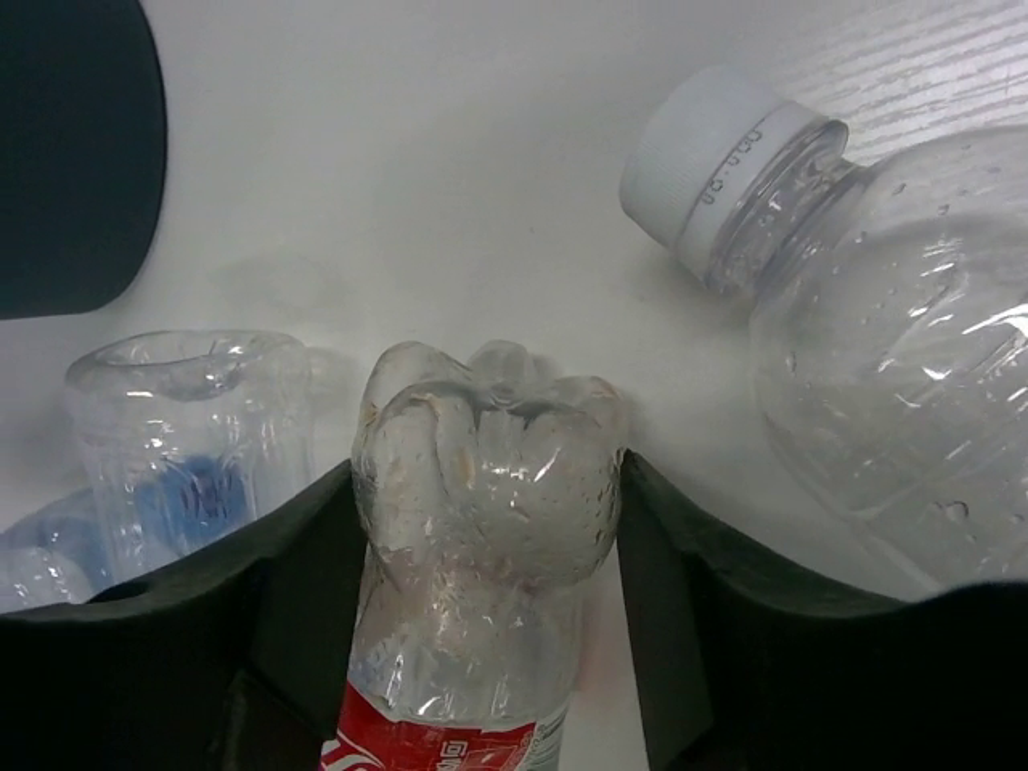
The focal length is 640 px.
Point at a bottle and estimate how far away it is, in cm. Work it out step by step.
Position in the image: (487, 461)
Opposite edges: (370, 551), (592, 574)
Span in the image = √((592 - 370)² + (574 - 551)²) = 223 px
Physical span ≈ 4.6 cm
Distance from the camera = focal length · physical span / span in the image = 640 · 4.6 / 223 = 13.2 cm
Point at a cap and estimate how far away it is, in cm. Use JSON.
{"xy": [723, 127], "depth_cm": 10.0}
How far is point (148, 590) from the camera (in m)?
0.075
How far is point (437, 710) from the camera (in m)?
0.127
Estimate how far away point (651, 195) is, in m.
0.108
